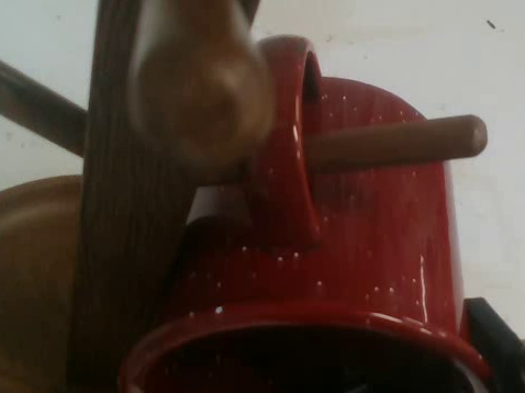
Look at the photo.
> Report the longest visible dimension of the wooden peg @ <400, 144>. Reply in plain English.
3.8 centimeters or so.
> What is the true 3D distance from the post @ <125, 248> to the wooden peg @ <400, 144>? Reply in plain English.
My estimate is 7.0 centimeters.
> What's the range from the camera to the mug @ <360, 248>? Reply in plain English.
Its depth is about 14.1 centimeters.
